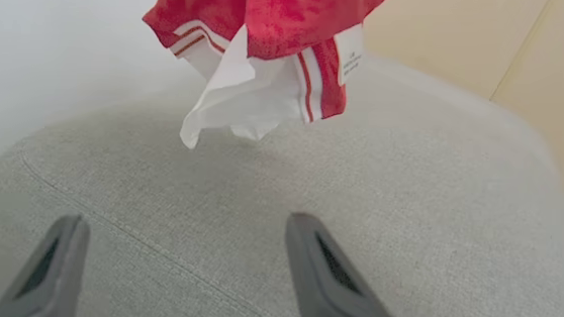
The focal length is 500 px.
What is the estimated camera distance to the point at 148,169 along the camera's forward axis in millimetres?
390

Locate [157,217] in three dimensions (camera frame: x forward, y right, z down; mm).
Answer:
(356, -92, 44)

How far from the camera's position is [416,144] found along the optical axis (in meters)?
0.599

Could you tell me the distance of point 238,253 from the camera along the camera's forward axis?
13.77 inches

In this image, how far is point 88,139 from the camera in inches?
15.98

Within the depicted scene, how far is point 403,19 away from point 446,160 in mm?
994

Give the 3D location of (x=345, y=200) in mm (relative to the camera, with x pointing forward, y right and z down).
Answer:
(435, 51, 36)

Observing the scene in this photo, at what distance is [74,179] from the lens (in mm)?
365

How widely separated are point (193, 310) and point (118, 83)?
63.8 cm

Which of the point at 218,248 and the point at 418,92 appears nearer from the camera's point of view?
the point at 218,248

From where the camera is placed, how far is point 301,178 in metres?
0.445

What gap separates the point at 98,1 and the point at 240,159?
441 millimetres

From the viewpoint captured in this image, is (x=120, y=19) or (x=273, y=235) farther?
(x=120, y=19)

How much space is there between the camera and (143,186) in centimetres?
37.4

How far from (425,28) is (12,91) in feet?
3.816

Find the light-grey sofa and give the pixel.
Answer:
[285, 289]

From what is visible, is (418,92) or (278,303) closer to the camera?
(278,303)

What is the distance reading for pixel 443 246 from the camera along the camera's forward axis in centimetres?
42.6
